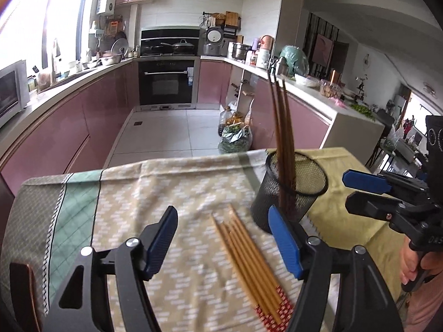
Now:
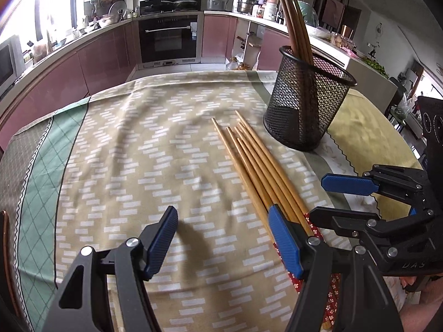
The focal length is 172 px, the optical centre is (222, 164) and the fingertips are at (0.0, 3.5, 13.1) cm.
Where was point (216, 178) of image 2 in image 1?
[214, 265]
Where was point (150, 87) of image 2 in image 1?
[156, 175]
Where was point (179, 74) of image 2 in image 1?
[180, 160]
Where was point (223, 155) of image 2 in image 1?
[219, 246]
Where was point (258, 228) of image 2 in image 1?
[243, 297]
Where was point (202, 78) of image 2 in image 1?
[200, 166]
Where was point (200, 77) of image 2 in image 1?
[198, 165]
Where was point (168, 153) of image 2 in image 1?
[177, 245]
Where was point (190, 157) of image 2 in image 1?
[194, 248]
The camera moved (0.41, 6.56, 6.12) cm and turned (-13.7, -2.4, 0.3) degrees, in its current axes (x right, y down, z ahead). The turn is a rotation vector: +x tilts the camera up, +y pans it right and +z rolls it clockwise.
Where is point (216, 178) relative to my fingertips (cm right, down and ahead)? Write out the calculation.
Same point in image 1: (214, 265)
Lens distortion: too large to triangulate
Estimated depth ≈ 15.0 cm
Right of the camera = (x - centre x) × depth / focal length = (216 - 222) × 15.0 / 172 = -0.5 cm
Down from the camera = (y - centre y) × depth / focal length = (178 - 164) × 15.0 / 172 = 1.2 cm
From the fingertips = (right, down, depth) - fingertips = (-0.5, 1.2, 15.0) - (0.0, 3.5, 13.1) = (-0.5, -2.3, 1.9) cm
Would closing now pinch that exact spot? no
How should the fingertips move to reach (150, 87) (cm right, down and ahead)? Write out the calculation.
Same point in image 1: (156, 175)
Lens distortion: too large to triangulate
Estimated depth ≈ 22.1 cm
Right of the camera ≈ -10.7 cm
Down from the camera ≈ -11.3 cm
From the fingertips = (right, down, depth) - fingertips = (-10.7, -11.3, 22.1) - (0.0, 3.5, 13.1) = (-10.7, -14.8, 9.0) cm
Would closing now pinch that exact spot? no
